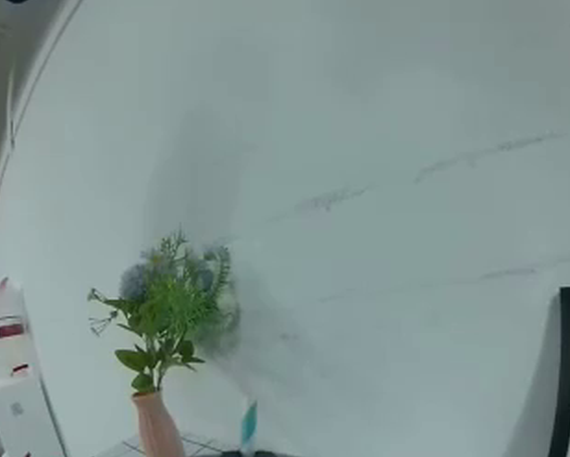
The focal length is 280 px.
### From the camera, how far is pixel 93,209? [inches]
24.2 in.

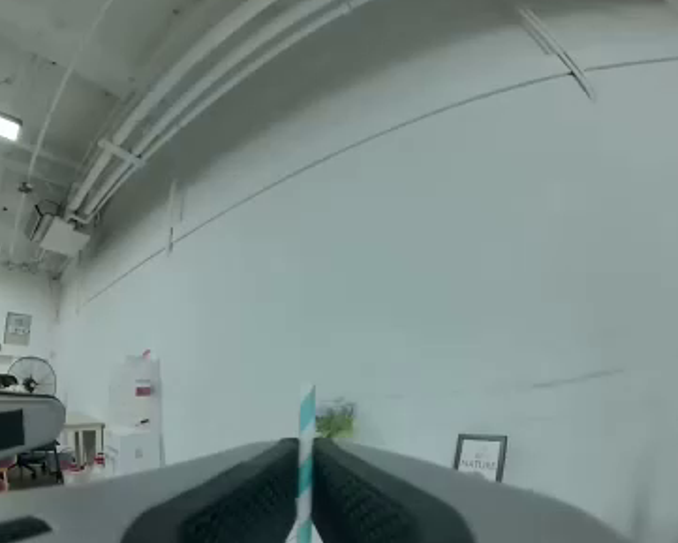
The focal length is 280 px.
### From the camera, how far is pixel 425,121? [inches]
48.6 in.

